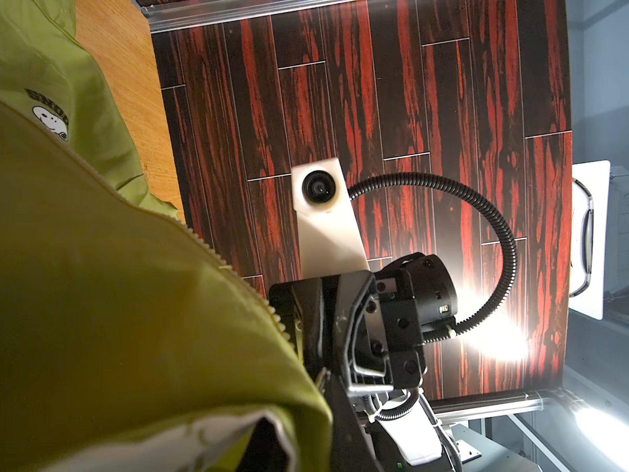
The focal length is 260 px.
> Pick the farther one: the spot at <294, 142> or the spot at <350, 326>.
spot at <294, 142>
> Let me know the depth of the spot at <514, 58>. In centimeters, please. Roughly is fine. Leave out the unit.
64
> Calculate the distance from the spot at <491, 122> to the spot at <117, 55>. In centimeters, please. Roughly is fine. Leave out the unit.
78
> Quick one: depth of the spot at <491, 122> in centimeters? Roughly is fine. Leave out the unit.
65
